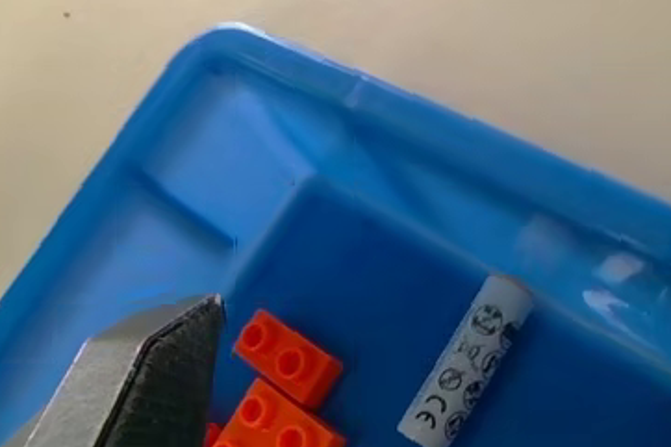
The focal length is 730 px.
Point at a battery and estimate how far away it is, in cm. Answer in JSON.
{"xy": [466, 360], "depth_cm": 18.4}
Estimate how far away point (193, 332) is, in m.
0.087
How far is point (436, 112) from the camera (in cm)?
15.1
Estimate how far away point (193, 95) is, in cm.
20.2
